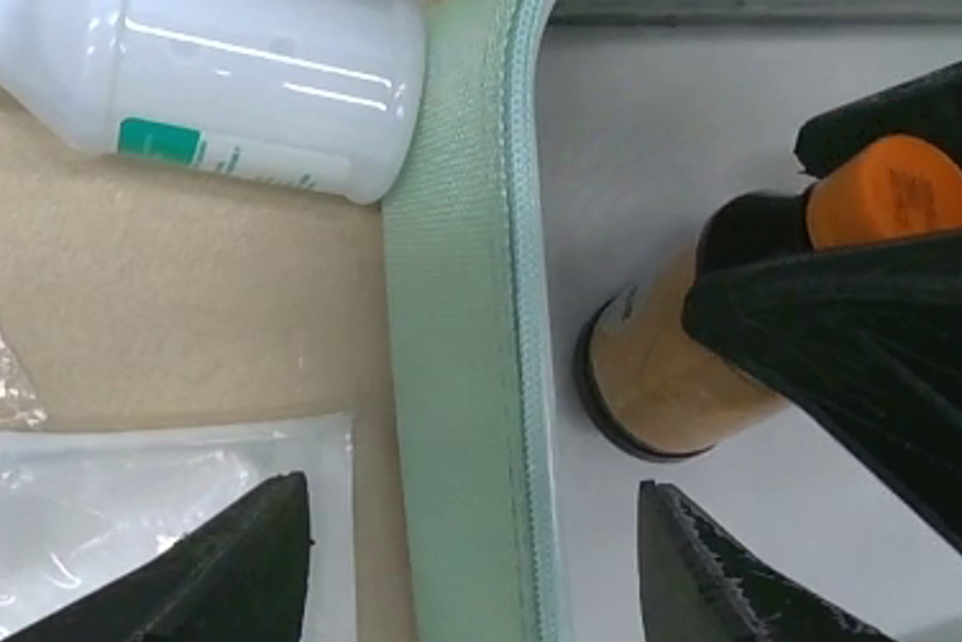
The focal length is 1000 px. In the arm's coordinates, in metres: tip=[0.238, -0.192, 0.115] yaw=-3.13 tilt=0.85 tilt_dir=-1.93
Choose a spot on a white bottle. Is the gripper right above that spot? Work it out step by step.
White bottle: at (147, 44)
Going straight down, the gripper lands at: (327, 410)
Offset right in the image ≈ -0.041 m
Offset up in the image ≈ 0.074 m
Image right, in the arm's axes = (cos(yaw), sin(yaw)) = (cos(-3.13), sin(-3.13)) = (-1.000, -0.012)
Image up, in the arm's axes = (-sin(yaw), cos(yaw)) = (0.012, -1.000)
Move = offset right × image right + offset up × image up = -0.041 × (-1.000, -0.012) + 0.074 × (0.012, -1.000) = (0.042, -0.074) m
New position = tip + move = (0.238, -0.192) + (0.042, -0.074) = (0.280, -0.266) m
Length of the move = √(0.042² + (-0.074)²) = 0.085 m
Lined up (within 0.02 m)? 0.085 ≥ 0.02, so no
